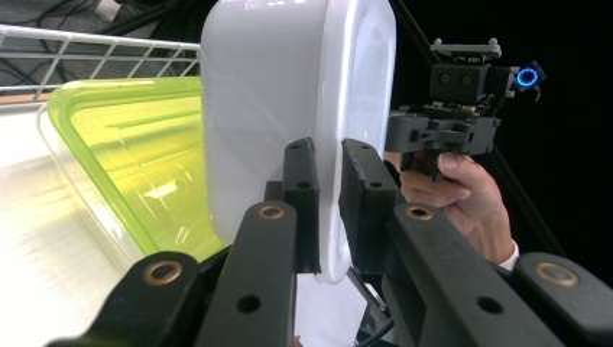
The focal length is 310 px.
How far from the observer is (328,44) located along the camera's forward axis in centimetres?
10.9

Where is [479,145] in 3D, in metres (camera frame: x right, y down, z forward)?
(0.132, -0.022, 0.239)

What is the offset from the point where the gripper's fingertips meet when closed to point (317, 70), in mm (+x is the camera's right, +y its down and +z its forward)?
(-6, -41, 5)

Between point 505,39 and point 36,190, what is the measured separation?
1.240m

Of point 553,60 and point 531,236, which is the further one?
point 531,236

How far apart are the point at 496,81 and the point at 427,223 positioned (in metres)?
0.239

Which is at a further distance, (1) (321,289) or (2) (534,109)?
(2) (534,109)

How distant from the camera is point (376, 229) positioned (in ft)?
0.267

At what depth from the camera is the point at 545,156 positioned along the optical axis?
3.513 ft

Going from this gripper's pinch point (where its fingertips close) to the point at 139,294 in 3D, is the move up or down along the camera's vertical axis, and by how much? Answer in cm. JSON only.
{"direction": "down", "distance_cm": 1.8}

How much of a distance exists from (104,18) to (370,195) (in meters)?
1.679

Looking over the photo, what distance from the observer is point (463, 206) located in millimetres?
293

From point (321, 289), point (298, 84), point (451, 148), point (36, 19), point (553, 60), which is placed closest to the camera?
point (298, 84)

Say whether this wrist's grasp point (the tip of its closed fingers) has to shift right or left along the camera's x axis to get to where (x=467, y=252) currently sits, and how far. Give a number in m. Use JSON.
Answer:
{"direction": "right", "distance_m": 0.021}

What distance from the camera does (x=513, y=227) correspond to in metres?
1.179

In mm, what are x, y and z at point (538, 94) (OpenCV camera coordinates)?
(757, -258, 1016)

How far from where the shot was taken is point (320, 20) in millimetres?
113

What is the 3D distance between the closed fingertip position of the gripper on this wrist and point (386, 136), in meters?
0.105

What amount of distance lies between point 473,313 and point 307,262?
0.045 meters

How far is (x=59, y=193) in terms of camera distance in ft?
0.550

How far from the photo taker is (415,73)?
44.99 inches

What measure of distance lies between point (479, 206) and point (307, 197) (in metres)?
0.263

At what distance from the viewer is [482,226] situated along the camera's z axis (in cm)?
30.6

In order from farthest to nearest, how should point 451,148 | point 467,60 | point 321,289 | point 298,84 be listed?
point 321,289
point 467,60
point 451,148
point 298,84

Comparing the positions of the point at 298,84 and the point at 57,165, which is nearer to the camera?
the point at 298,84

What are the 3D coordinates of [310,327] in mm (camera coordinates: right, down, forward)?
(6, 258, 525)

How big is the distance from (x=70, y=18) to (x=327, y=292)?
4.716ft
